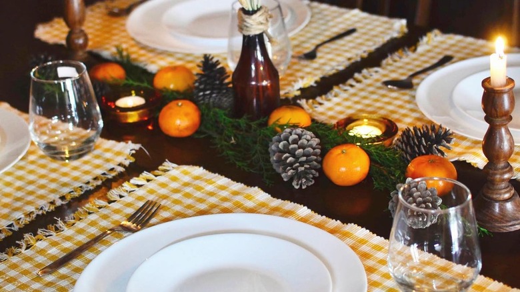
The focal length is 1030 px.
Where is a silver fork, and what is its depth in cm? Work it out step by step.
Position in the image: (122, 227)
Edges: (38, 275), (159, 205)
Size in pixels = √((159 − 38)² + (275 − 205)²) = 140 px
Real size ≈ 18.5 cm
Depth = focal length × real size / size in pixels = 1030 × 18.5 / 140 = 136.1 cm
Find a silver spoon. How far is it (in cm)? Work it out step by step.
Position in the image: (409, 79)
Edges: (389, 87), (453, 57)
Size in pixels = √((453 − 389)² + (87 − 57)²) = 71 px
Real size ≈ 11.6 cm
Depth = focal length × real size / size in pixels = 1030 × 11.6 / 71 = 168.3 cm
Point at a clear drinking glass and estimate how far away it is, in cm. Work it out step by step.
Position in the image: (63, 110)
Edges: (57, 61), (70, 159)
Size in pixels = √((70 − 57)² + (159 − 61)²) = 99 px
Real size ≈ 14.7 cm
Depth = focal length × real size / size in pixels = 1030 × 14.7 / 99 = 152.9 cm
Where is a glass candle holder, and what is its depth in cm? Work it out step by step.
Position in the image: (370, 128)
Edges: (336, 122), (397, 133)
Size in pixels = √((397 − 336)² + (133 − 122)²) = 62 px
Real size ≈ 9.1 cm
Depth = focal length × real size / size in pixels = 1030 × 9.1 / 62 = 151.2 cm
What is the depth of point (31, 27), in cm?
203.0
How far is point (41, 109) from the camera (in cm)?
150.2
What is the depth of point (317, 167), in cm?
143.0
